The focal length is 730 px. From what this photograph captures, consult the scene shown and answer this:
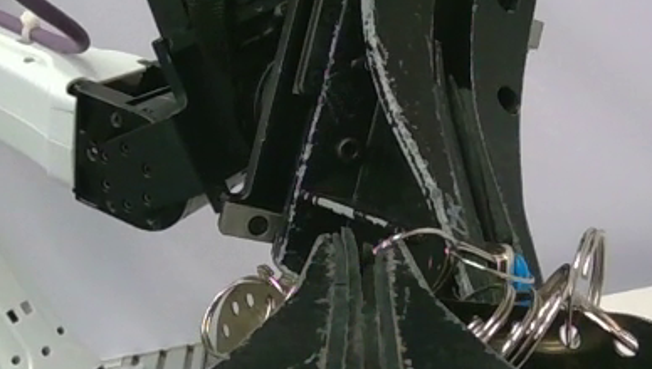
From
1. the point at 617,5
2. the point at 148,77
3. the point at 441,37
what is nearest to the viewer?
the point at 441,37

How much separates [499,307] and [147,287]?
0.70 metres

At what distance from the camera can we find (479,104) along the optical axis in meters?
0.19

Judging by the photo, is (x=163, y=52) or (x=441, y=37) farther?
(x=163, y=52)

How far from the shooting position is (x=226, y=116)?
30.1cm

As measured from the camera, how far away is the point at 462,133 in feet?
0.61

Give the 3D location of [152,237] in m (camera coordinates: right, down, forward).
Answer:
(-0.183, 0.056, 0.784)

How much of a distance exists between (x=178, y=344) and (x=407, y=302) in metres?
0.77

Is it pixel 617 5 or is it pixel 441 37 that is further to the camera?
pixel 617 5

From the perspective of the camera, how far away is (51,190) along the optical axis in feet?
2.48

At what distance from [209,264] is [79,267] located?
0.14 m

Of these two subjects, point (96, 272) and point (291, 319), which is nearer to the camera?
point (291, 319)

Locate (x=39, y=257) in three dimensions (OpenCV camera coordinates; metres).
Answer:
(-0.299, 0.076, 0.782)

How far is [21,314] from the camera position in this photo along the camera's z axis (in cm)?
47.6

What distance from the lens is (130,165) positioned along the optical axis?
0.32 meters

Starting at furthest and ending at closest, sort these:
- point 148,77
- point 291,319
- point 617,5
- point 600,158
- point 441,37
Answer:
point 600,158
point 617,5
point 148,77
point 441,37
point 291,319

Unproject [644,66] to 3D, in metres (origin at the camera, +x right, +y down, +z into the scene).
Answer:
(0.340, -0.126, 0.748)

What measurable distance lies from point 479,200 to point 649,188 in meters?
0.71

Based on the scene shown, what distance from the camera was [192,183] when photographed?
31.2 centimetres

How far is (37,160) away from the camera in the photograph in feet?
1.17

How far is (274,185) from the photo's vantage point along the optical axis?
219 millimetres

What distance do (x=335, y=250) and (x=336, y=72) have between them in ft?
0.28

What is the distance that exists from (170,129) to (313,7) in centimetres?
11.6
